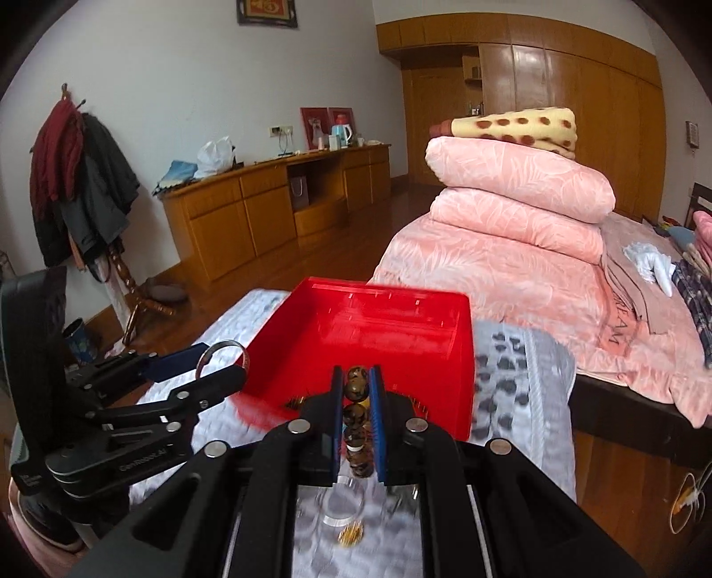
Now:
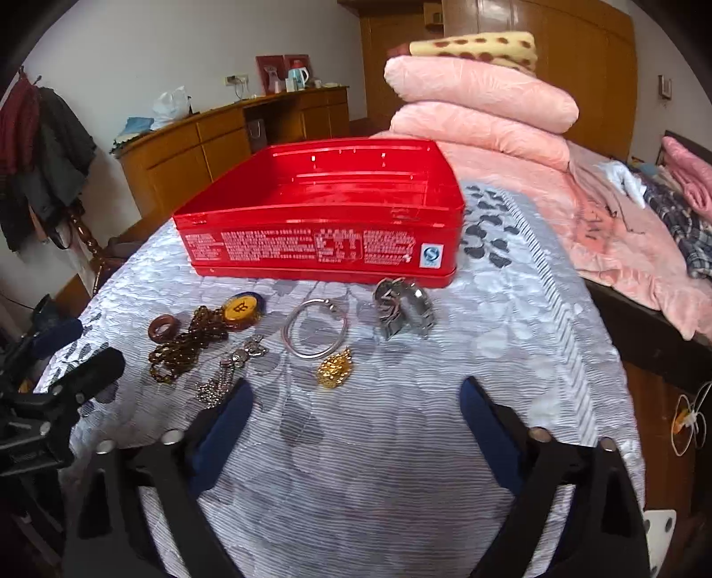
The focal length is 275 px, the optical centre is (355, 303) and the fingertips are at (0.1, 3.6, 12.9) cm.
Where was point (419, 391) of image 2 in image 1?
[404, 556]
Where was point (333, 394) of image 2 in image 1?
[347, 550]
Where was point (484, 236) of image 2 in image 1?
[494, 411]
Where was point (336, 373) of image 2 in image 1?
[352, 537]
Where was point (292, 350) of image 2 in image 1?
[323, 513]
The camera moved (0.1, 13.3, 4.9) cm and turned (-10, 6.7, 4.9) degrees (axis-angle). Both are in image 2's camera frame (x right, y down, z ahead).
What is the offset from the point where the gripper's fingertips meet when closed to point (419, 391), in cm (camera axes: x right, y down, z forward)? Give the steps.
Match in image 1: (404, 556)
Lens distortion: too large to triangulate
Depth ≈ 14.9 cm
Right of the camera ≈ 3.7 cm
Down from the camera ≈ 5.1 cm
Offset = (right, down, depth) - fingertips = (3.7, 5.1, 14.9) - (0.1, 3.6, 12.9) = (3.6, 1.5, 2.0) cm
If I closed now, would that point be between the fingertips? no
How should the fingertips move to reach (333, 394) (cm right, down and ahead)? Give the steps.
Match in image 1: (347, 550)
Lens distortion: too large to triangulate
Depth ≈ 15.2 cm
Right of the camera ≈ -1.3 cm
Down from the camera ≈ 5.3 cm
Offset = (right, down, depth) - fingertips = (-1.3, 5.3, 15.2) - (0.1, 3.6, 12.9) = (-1.4, 1.7, 2.3) cm
If I closed now, would that point be between the fingertips? no
